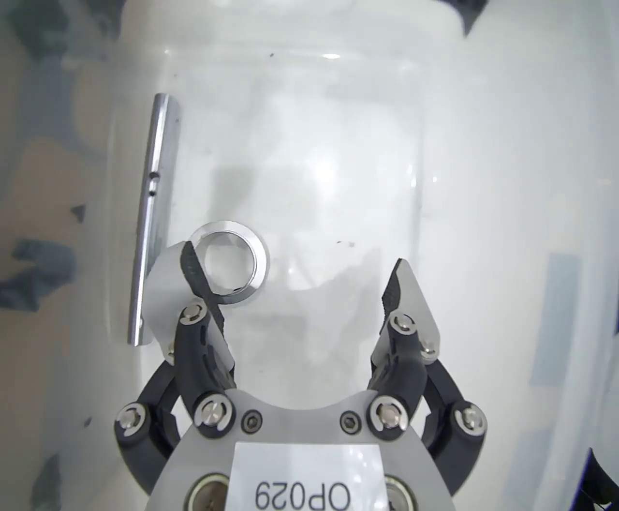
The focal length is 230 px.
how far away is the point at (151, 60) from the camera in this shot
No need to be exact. about 14 centimeters
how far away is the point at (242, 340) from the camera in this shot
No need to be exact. about 14 centimeters
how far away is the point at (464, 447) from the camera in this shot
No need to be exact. about 6 centimeters
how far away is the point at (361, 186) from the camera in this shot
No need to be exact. about 15 centimeters
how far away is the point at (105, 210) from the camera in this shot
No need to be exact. about 14 centimeters
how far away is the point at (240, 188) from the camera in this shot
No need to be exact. about 14 centimeters
